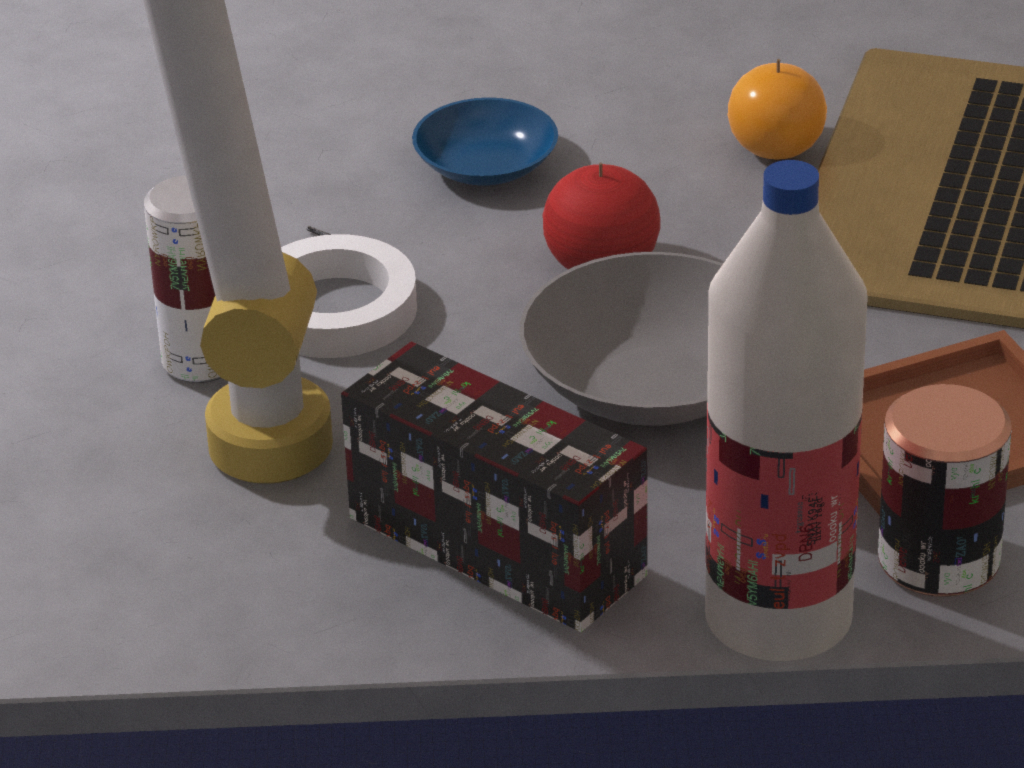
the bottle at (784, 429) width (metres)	0.09
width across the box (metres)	0.12
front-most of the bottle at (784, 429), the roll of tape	bottle
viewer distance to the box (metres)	1.91
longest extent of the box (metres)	0.21
